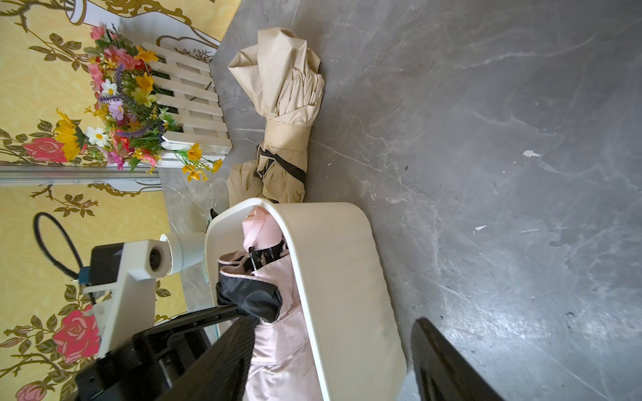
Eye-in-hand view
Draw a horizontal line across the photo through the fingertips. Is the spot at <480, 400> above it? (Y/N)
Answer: N
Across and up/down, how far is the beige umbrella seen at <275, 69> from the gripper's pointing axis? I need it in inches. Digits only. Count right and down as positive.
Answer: (-2.4, -3.9)
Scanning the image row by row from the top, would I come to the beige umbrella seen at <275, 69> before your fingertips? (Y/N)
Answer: Y
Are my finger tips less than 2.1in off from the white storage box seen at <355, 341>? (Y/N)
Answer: N
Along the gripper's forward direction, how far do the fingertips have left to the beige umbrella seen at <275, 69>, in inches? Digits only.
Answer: 8.7
